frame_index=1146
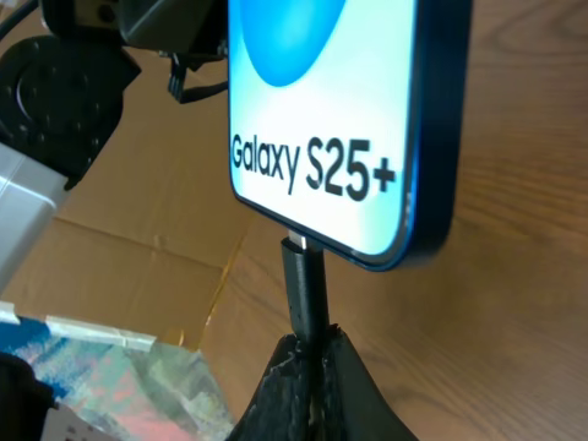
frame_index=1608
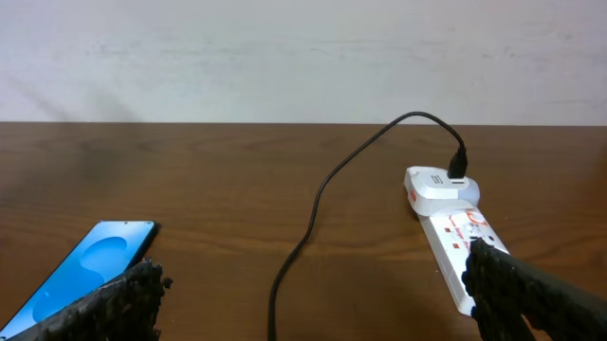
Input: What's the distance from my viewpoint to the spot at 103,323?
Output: It's 7.1 cm away.
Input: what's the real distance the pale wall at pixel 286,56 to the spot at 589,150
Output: Around 54.5 cm.
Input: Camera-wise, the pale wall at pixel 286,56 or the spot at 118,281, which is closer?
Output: The spot at 118,281 is closer.
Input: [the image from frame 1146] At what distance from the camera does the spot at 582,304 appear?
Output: Maybe 32.5 cm.
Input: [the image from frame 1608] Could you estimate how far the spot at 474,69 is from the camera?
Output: Approximately 55.0 cm.
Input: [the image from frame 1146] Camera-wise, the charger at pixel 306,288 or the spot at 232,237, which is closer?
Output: The charger at pixel 306,288 is closer.
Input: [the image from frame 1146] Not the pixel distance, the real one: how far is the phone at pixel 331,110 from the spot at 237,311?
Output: Best guess: 83.9 cm.
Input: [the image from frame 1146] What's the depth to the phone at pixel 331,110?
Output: Somewhere near 6.3 cm.
